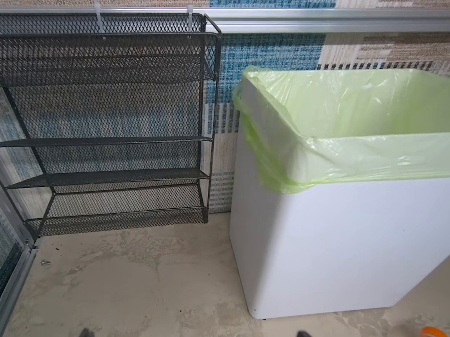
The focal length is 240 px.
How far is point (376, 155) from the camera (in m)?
0.218
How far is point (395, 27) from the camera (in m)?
0.399
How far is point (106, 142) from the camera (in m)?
0.457
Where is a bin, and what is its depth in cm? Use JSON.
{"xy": [380, 160], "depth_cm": 22.1}
